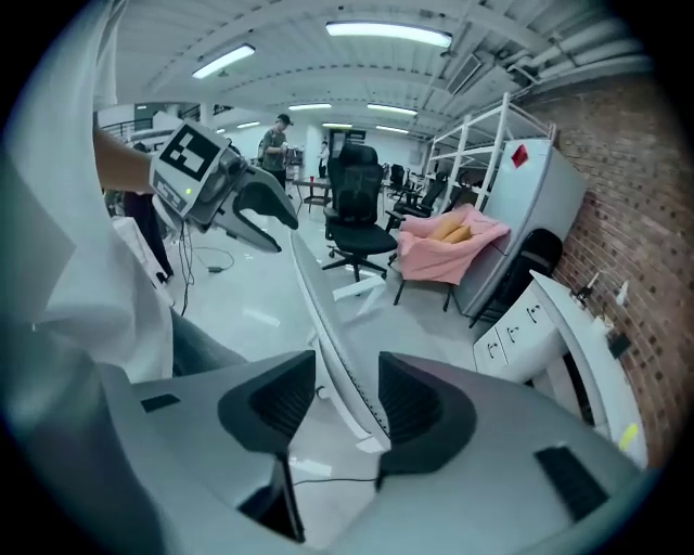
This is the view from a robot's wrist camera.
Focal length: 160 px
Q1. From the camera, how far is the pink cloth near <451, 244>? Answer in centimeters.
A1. 103.9 centimeters

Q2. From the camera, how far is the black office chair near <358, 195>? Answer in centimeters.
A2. 139.6 centimeters

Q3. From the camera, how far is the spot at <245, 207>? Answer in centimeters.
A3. 22.0 centimeters

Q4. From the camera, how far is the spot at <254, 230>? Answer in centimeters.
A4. 19.2 centimeters

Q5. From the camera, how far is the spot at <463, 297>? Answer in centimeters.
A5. 132.1 centimeters

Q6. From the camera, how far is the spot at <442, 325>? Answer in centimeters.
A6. 123.7 centimeters

